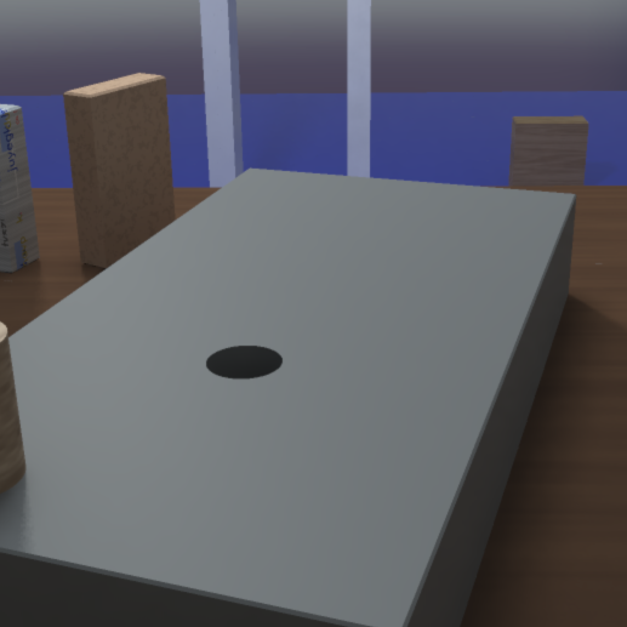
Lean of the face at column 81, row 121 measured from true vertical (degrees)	0
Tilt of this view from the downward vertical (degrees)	67
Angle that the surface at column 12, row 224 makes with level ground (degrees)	90
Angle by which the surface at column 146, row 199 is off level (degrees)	90
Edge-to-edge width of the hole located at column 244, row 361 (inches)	0.6
